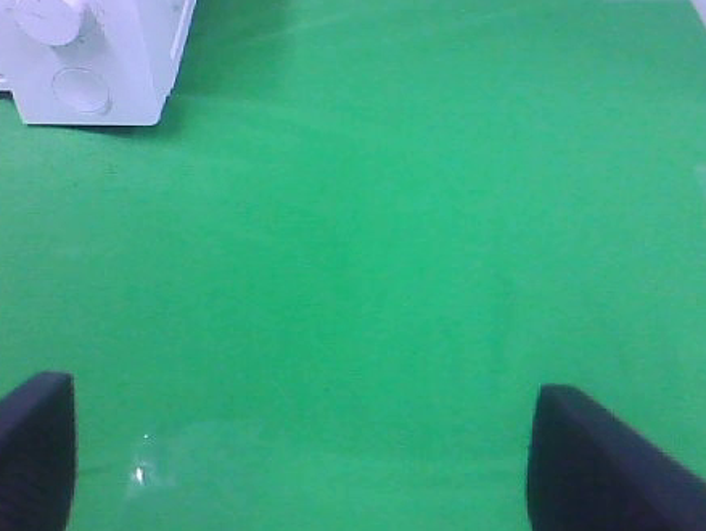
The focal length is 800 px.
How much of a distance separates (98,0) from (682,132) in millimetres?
386

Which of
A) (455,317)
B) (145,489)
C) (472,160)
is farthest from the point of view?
(472,160)

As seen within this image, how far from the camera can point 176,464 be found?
0.39m

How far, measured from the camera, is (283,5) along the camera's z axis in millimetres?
636

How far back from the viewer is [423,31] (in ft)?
2.03

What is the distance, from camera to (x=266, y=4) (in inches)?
25.09

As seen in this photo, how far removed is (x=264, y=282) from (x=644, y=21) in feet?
1.25

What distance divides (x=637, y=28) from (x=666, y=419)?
34.2cm

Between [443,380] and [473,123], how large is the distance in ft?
0.68

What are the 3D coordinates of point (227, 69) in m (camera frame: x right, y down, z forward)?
(-0.092, -0.144, 0.582)

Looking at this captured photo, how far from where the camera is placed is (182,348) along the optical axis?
16.95 inches

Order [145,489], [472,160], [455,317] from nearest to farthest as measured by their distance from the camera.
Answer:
[145,489]
[455,317]
[472,160]

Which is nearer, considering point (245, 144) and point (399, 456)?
point (399, 456)

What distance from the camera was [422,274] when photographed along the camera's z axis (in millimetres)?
468

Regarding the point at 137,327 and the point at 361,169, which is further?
the point at 361,169

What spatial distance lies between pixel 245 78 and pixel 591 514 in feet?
1.68

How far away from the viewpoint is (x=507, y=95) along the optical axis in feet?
1.88

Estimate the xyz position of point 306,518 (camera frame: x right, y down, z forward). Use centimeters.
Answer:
(-2.2, 11.6, 37.7)

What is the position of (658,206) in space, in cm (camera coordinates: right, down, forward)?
(18.8, -3.7, 50.8)

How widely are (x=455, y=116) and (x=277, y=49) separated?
0.486ft

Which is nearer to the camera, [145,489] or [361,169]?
[145,489]

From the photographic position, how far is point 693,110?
568mm

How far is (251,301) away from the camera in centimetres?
45.1
